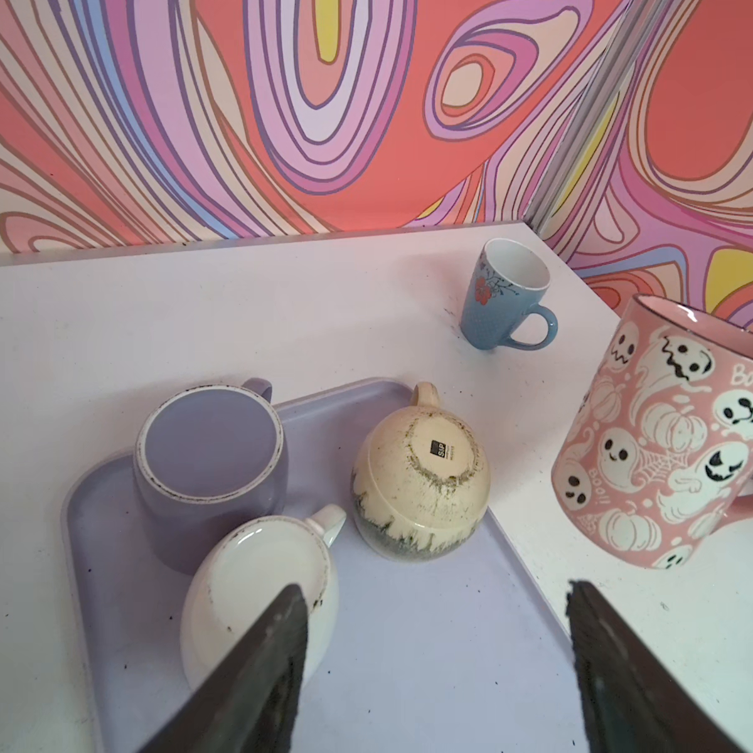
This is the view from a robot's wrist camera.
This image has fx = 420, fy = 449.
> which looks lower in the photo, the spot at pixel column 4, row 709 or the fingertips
In the photo, the spot at pixel column 4, row 709 appears lower than the fingertips.
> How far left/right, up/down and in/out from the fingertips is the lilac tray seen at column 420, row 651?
To get to the lilac tray: 0.010 meters to the left, 0.202 meters down and 0.116 meters forward.
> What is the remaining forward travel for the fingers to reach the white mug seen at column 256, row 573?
Approx. 0.073 meters.
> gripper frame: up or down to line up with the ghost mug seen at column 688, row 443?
To aim directly at the ghost mug seen at column 688, row 443, the end effector must shift, in its own frame, down.
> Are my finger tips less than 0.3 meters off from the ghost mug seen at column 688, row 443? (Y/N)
Y
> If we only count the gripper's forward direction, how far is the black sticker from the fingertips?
0.171 meters forward.
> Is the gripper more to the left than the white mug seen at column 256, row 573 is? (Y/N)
N
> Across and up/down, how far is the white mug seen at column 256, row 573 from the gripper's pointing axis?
The in-plane displacement from the gripper axis to the white mug seen at column 256, row 573 amounts to 0.082 meters to the left and 0.076 meters down.
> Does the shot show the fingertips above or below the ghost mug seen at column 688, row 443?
In the shot, the fingertips are below the ghost mug seen at column 688, row 443.
